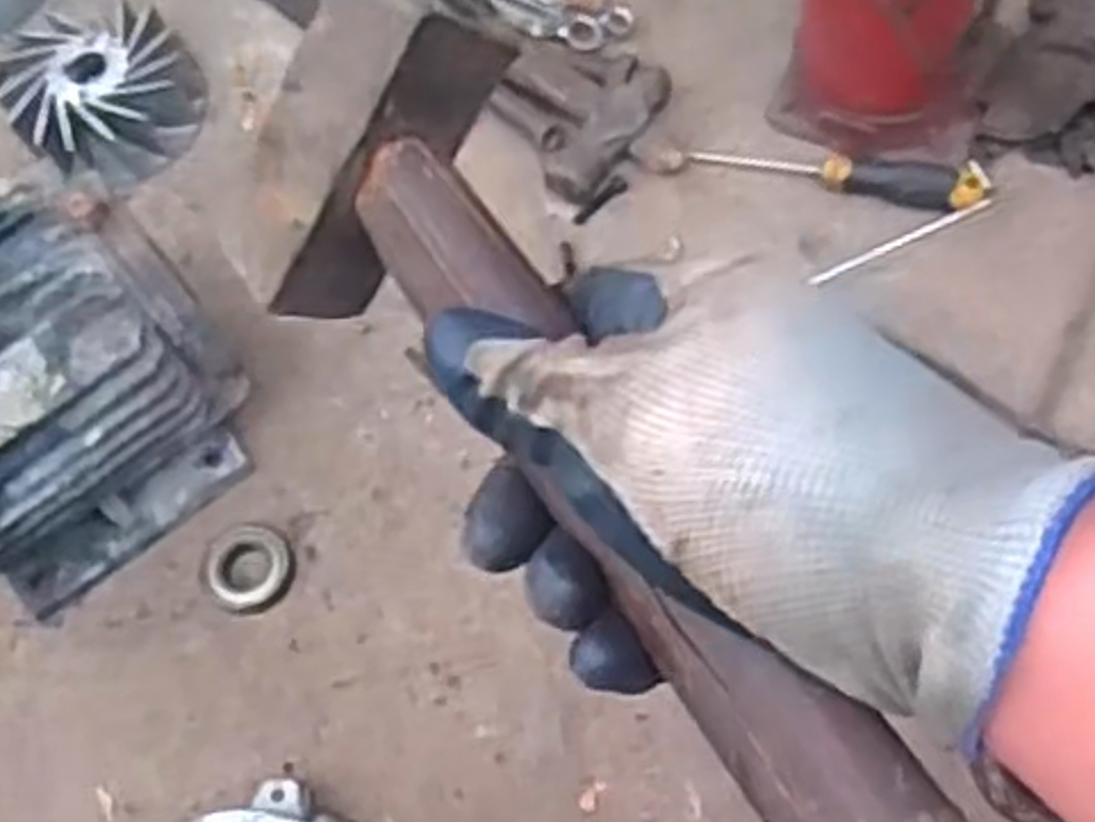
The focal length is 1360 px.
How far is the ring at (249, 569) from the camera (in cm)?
92.2
